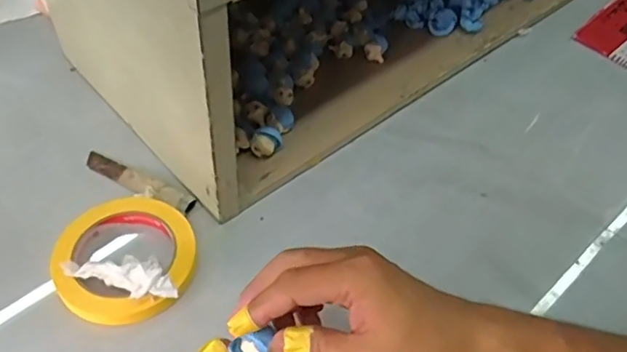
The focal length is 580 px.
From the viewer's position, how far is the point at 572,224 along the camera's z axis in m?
0.512

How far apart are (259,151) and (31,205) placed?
205mm

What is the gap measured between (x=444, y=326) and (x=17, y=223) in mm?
371

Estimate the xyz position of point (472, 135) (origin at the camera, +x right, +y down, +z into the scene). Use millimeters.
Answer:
(158, -40, 580)

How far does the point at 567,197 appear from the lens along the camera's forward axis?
528 millimetres

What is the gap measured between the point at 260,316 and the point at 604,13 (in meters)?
0.601

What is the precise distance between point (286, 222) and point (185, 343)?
0.131 m

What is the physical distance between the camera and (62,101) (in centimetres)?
58.2

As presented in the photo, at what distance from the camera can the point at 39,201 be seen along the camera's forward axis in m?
0.514

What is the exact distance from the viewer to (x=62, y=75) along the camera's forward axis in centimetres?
60.4

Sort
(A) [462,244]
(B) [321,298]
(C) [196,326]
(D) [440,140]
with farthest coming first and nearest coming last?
1. (D) [440,140]
2. (A) [462,244]
3. (C) [196,326]
4. (B) [321,298]

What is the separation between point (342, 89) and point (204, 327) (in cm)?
28.2

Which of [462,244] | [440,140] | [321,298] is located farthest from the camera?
[440,140]

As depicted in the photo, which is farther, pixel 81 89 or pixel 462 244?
pixel 81 89

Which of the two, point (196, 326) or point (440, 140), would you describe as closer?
point (196, 326)

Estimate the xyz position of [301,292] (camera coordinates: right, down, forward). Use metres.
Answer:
(-0.007, 0.067, 0.335)

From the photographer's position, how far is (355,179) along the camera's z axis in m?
0.527

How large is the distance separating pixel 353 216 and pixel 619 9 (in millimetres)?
460

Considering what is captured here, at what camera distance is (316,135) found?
1.832ft

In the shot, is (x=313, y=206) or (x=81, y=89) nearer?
(x=313, y=206)

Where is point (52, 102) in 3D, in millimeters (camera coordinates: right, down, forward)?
(-260, -74, 579)

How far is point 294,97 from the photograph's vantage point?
0.574 metres

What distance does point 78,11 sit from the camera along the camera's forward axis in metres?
0.515
